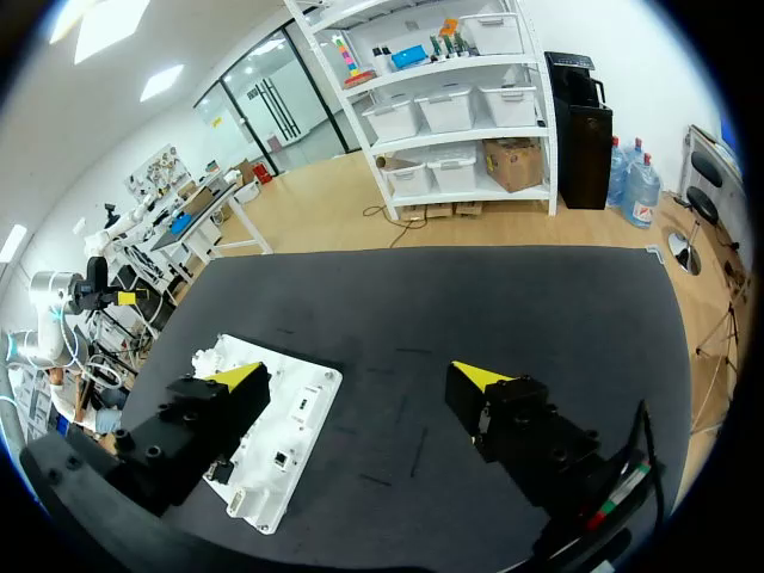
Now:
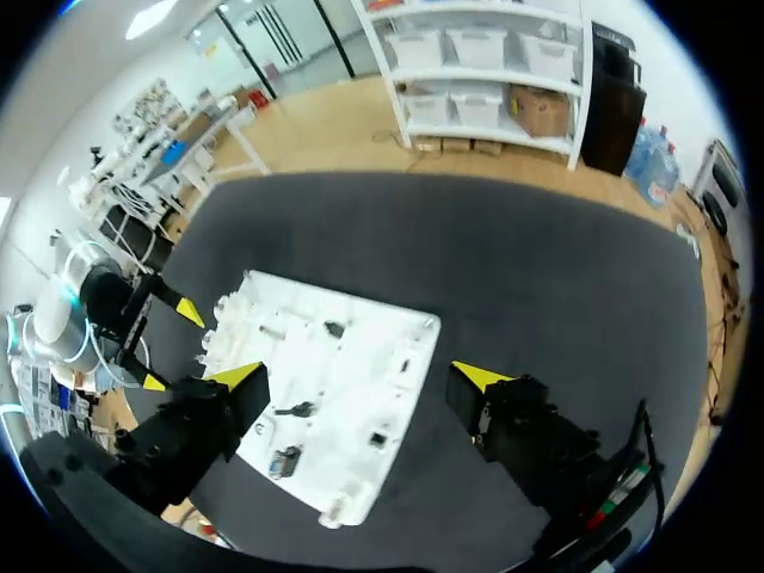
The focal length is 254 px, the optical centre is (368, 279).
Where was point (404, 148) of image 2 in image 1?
[391, 221]
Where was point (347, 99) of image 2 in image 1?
[343, 174]
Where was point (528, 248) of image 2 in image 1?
[427, 307]
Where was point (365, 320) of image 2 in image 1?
[291, 371]
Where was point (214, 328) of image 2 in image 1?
[197, 376]
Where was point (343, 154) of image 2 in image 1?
[336, 230]
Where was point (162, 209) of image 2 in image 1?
[171, 276]
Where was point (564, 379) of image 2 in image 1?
[452, 424]
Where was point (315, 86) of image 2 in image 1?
[314, 161]
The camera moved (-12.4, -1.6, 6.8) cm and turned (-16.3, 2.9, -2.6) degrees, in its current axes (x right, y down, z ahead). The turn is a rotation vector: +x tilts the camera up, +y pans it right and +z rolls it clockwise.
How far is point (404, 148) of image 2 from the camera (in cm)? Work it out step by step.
Match in image 1: (391, 221)
Lens distortion: too large to triangulate
Depth by eye ≈ 142.3 cm
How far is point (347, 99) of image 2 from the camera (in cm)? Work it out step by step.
Match in image 1: (343, 174)
Lens distortion: too large to triangulate
Depth by eye ≈ 205.2 cm
